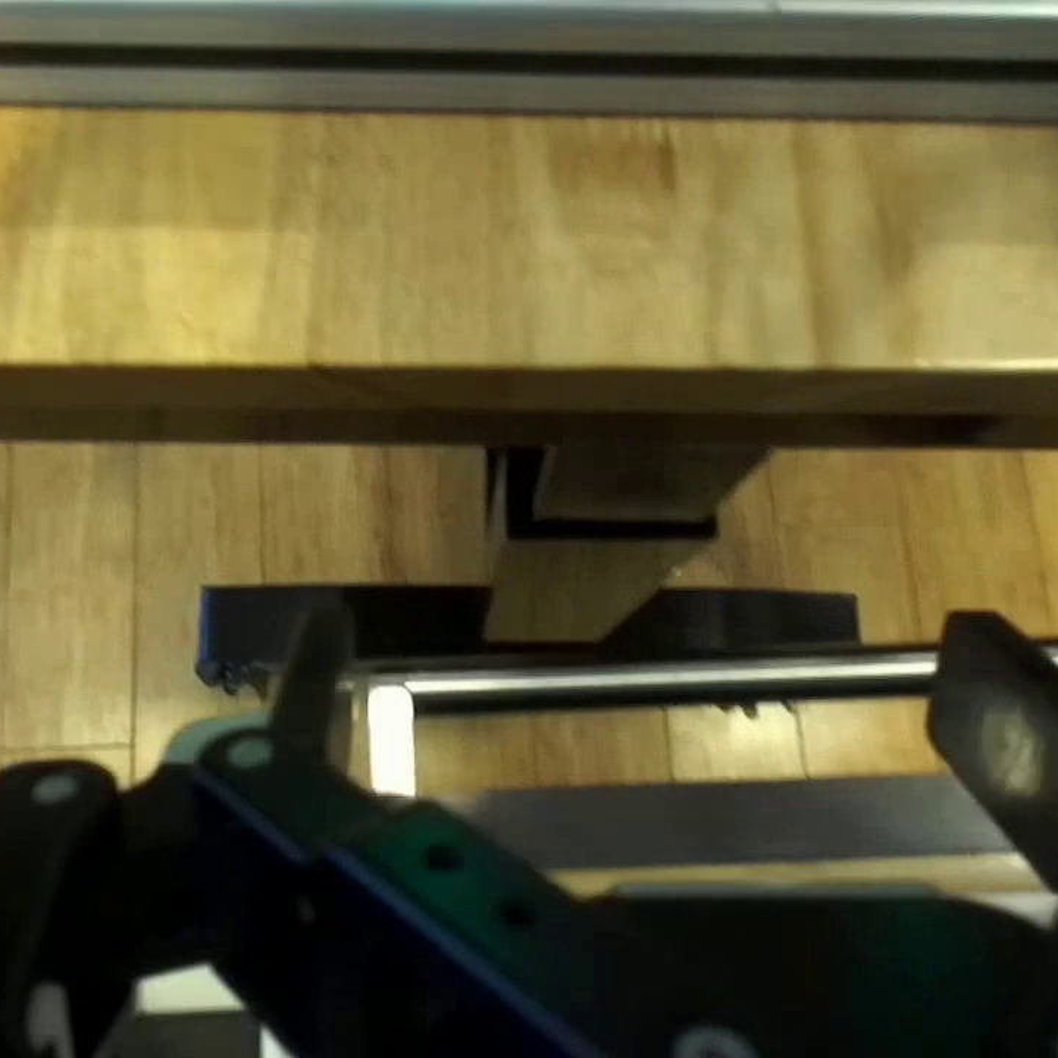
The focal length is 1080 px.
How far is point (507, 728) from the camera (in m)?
1.093
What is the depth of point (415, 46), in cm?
24.9
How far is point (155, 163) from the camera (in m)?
0.269
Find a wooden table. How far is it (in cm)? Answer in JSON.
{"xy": [369, 252], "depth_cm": 26.3}
